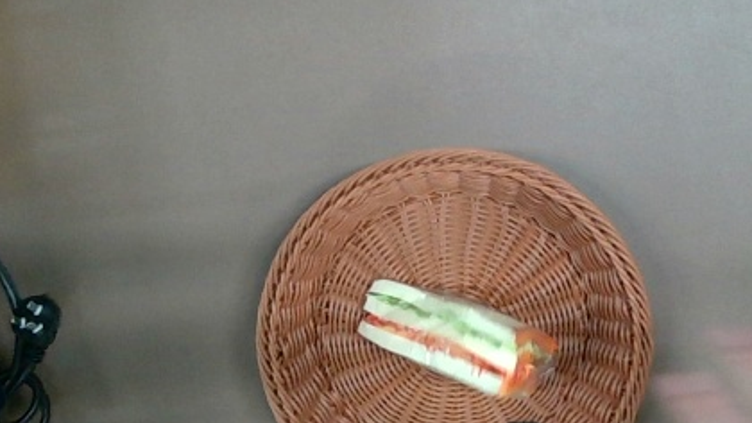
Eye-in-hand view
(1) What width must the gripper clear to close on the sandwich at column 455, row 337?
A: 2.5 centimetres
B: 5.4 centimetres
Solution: B
